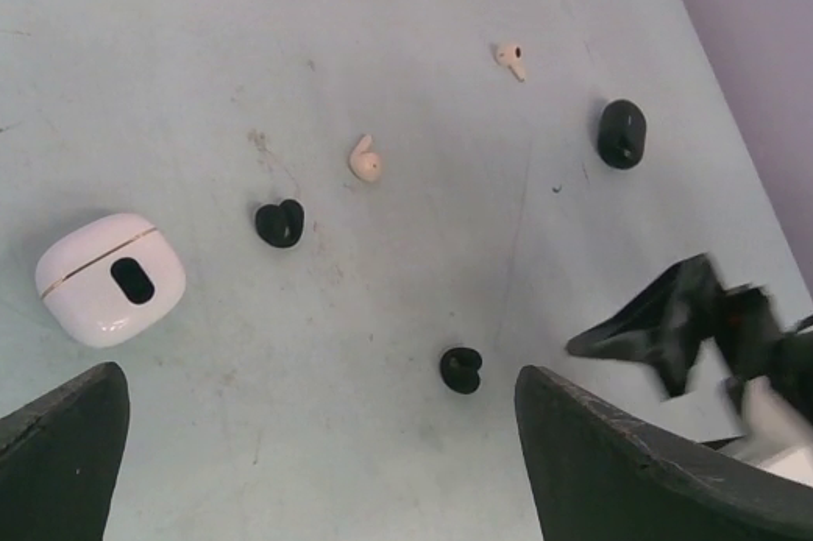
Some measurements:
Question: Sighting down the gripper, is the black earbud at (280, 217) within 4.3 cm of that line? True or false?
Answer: False

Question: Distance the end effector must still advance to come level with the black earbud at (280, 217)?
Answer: ~15.1 cm

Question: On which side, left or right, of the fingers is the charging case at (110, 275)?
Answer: Left

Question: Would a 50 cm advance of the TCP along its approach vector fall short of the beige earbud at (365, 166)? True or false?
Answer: False

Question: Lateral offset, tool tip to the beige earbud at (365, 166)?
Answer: 2.4 cm to the right

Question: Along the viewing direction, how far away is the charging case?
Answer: ~24.8 cm

